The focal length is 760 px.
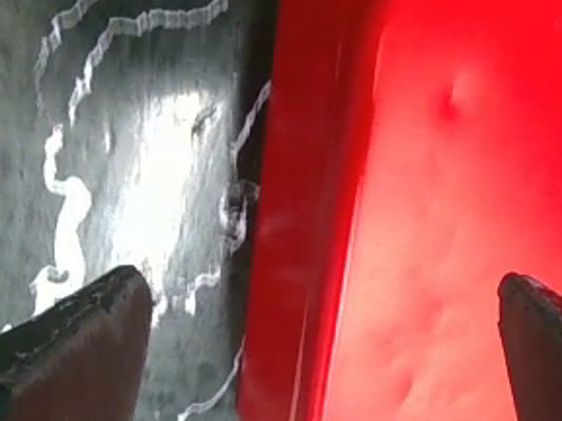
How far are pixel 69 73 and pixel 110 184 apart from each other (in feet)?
0.11

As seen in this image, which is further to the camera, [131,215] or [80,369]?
[131,215]

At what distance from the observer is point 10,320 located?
237 millimetres

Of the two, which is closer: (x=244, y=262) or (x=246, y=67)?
(x=246, y=67)

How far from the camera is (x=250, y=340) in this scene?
25.3 cm

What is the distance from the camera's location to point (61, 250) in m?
0.23

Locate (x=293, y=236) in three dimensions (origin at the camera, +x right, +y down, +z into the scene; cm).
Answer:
(0.4, 0.7, 20.5)

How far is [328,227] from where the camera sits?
0.18 meters

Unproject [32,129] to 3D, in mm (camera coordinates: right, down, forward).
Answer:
(-68, -22, 214)

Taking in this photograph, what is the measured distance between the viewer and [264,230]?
23.5 centimetres

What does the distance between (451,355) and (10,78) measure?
0.14m

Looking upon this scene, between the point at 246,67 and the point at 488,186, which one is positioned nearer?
the point at 488,186

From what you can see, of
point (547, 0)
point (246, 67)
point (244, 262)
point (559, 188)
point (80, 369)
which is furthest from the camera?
point (244, 262)

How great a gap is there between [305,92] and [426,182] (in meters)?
0.04

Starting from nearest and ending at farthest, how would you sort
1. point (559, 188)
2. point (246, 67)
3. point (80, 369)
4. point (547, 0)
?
point (80, 369) < point (547, 0) < point (559, 188) < point (246, 67)

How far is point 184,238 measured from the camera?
24.0 centimetres

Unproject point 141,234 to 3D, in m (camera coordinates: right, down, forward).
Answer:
(-0.042, 0.007, 0.236)

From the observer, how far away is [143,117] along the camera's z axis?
0.723ft

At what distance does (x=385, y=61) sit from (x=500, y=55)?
1.10 inches

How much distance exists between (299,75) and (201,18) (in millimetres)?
35

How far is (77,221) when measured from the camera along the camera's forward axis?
22.9cm

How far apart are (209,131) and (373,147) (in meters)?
0.07

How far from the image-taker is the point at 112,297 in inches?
4.99
